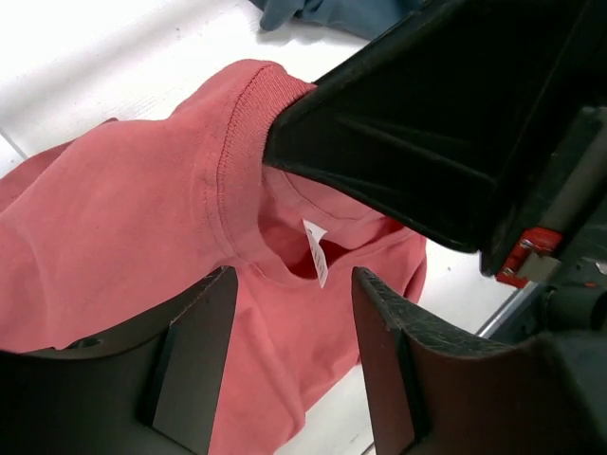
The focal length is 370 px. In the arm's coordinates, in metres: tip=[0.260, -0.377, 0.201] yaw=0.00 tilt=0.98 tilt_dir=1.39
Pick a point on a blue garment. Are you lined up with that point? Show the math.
Blue garment: at (363, 18)
Where the gripper would land if it went straight down: (249, 265)
Gap right in the picture ≈ 0.104 m
Gap up in the picture ≈ 0.225 m
Picture right, in the arm's axes = (cos(yaw), sin(yaw)) = (cos(0.00), sin(0.00)) = (1.000, 0.000)
Picture up, in the arm's axes = (-sin(yaw), cos(yaw)) = (0.000, 1.000)
Move = gap right × picture right + gap up × picture up = 0.104 × (1.000, 0.000) + 0.225 × (0.000, 1.000) = (0.104, 0.225) m
New position = tip + move = (0.260, -0.377) + (0.104, 0.225) = (0.364, -0.152) m
Distance to move = √(0.104² + 0.225²) = 0.248 m
Lined up (within 0.02 m)? 0.248 ≥ 0.02, so no
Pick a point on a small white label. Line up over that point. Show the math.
Small white label: at (315, 232)
Where the gripper would land if it went straight down: (249, 265)
Gap right in the picture ≈ 0.021 m
Gap up in the picture ≈ 0.019 m
Picture right, in the arm's axes = (cos(yaw), sin(yaw)) = (cos(0.00), sin(0.00)) = (1.000, 0.000)
Picture up, in the arm's axes = (-sin(yaw), cos(yaw)) = (0.000, 1.000)
Move = gap right × picture right + gap up × picture up = 0.021 × (1.000, 0.000) + 0.019 × (0.000, 1.000) = (0.021, 0.019) m
New position = tip + move = (0.260, -0.377) + (0.021, 0.019) = (0.281, -0.358) m
Distance to move = √(0.021² + 0.019²) = 0.028 m
Already lined up (within 0.02 m)? 0.028 ≥ 0.02, so no
